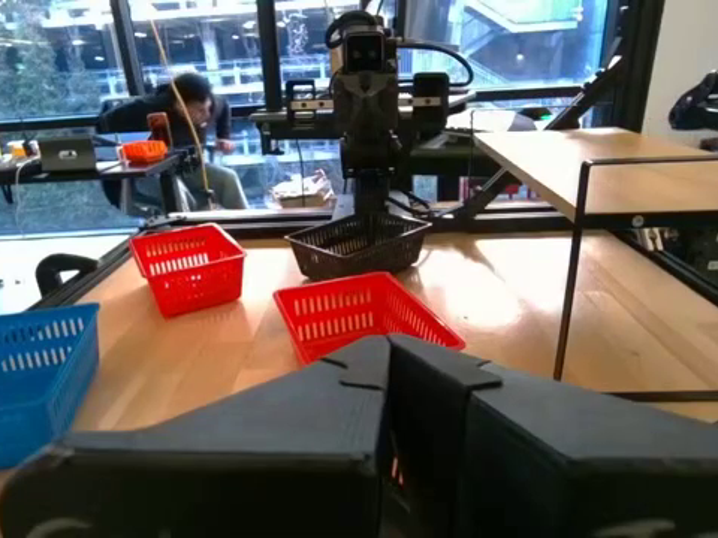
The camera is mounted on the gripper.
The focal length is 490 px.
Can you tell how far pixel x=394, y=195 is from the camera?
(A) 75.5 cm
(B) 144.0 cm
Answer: A
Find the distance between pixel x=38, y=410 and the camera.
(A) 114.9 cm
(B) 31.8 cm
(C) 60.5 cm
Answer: B
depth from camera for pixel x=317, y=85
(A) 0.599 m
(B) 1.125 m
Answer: A
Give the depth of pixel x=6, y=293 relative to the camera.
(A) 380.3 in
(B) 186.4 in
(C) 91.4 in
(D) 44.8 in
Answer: C
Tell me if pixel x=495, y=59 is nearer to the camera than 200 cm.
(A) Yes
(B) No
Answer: B
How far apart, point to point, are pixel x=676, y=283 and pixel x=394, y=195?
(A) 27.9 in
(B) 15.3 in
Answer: B
